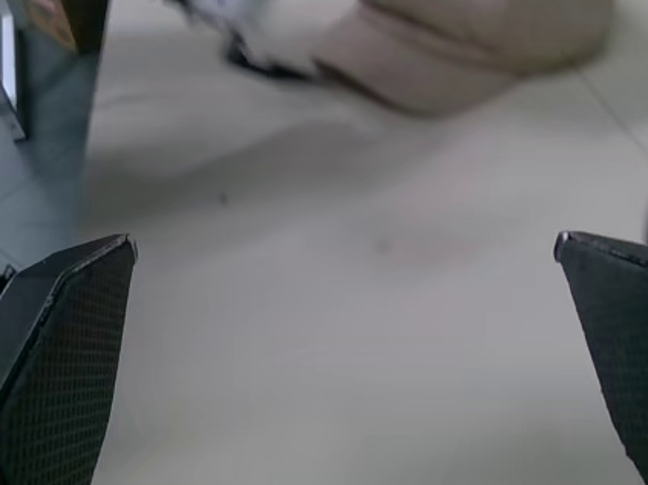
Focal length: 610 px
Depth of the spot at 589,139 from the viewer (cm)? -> 45.7 centimetres
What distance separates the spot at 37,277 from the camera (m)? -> 0.073 metres
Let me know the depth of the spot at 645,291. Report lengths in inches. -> 3.4 inches
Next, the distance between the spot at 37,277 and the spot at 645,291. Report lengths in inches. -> 3.1 inches
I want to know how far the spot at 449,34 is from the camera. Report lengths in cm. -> 47.2 centimetres
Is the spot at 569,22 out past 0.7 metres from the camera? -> Nope
